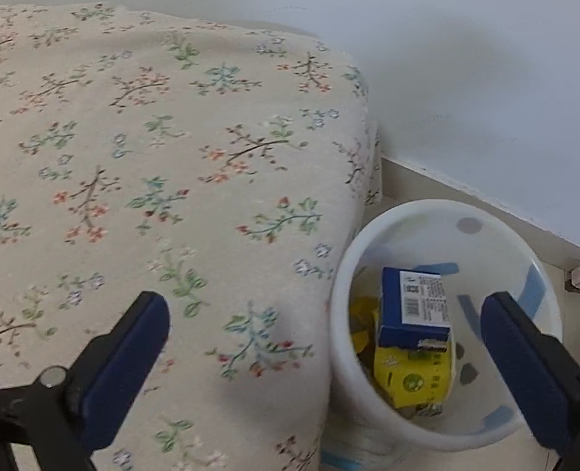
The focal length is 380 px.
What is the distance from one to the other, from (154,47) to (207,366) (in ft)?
0.901

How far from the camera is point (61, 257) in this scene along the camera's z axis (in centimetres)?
20.8

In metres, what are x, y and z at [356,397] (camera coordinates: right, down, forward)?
(0.036, 0.096, 0.203)

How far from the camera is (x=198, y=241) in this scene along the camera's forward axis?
224mm

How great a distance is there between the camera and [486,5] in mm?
335

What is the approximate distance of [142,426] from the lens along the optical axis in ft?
0.553

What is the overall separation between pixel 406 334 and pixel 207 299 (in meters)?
0.156

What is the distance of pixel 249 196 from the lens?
0.242 metres

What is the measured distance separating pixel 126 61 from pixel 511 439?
2.350 ft

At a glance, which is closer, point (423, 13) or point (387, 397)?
point (387, 397)

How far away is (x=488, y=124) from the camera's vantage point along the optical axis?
0.468 metres

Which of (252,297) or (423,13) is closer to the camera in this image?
(252,297)

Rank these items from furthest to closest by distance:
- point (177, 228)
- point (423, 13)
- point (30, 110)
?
point (423, 13) > point (30, 110) > point (177, 228)

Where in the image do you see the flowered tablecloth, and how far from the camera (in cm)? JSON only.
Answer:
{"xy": [95, 149], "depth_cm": 24.6}

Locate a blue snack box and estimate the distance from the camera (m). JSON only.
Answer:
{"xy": [412, 308], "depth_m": 0.293}

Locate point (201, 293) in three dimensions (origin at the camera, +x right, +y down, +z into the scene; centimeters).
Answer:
(-5.1, 3.4, 20.9)

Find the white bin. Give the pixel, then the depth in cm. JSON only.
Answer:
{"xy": [461, 211], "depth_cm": 27.5}

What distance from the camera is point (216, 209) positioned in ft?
0.774

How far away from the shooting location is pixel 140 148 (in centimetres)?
25.2

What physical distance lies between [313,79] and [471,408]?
0.320m
